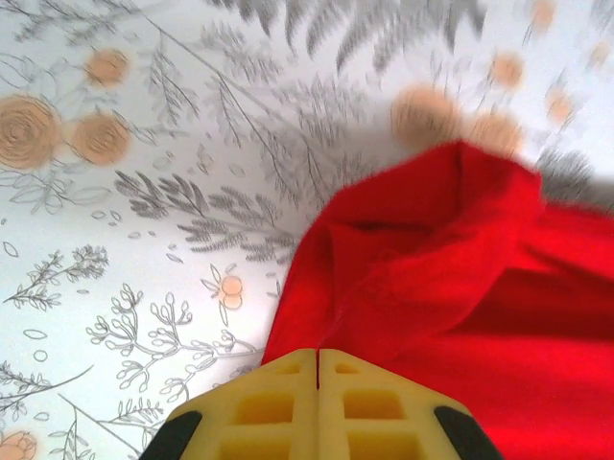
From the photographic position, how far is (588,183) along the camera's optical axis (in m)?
0.21

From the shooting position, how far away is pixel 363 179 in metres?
0.20

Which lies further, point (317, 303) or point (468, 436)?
point (317, 303)

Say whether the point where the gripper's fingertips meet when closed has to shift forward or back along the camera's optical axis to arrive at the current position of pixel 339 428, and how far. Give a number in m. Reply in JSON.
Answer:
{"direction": "back", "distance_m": 0.035}

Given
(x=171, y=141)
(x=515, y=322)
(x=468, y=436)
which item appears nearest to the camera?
(x=468, y=436)

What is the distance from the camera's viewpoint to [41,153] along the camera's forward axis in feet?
0.64

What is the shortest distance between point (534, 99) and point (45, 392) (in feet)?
1.01

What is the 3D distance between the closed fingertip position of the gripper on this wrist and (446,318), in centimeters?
7.3

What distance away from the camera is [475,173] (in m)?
0.17

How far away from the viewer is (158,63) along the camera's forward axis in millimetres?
201

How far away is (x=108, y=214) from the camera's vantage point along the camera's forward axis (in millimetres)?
195

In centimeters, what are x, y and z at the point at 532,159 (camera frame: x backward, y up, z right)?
(-21.2, 4.1, 12.7)

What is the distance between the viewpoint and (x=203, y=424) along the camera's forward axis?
0.06 meters

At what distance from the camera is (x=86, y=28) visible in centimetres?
19.9

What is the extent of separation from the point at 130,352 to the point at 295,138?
14.2 cm

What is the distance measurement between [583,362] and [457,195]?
0.307 ft

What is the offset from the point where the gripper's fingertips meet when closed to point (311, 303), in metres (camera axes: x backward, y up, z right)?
(-0.094, -0.002, -0.001)

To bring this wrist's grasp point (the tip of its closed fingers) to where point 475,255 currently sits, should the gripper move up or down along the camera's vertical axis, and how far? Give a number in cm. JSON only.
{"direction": "up", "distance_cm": 2.5}

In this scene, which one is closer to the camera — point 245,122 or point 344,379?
point 344,379

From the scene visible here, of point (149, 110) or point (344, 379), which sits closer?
point (344, 379)

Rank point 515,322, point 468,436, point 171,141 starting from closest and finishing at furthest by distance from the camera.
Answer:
point 468,436 → point 515,322 → point 171,141

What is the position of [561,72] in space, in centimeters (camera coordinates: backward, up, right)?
(-21.5, 9.2, 14.7)

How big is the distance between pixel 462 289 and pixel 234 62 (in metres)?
0.16

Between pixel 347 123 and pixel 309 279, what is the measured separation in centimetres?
8.8

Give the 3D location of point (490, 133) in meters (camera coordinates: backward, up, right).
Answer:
(-0.211, 0.055, 0.102)

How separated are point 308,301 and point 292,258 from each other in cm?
2.6

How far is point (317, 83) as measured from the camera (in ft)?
0.68
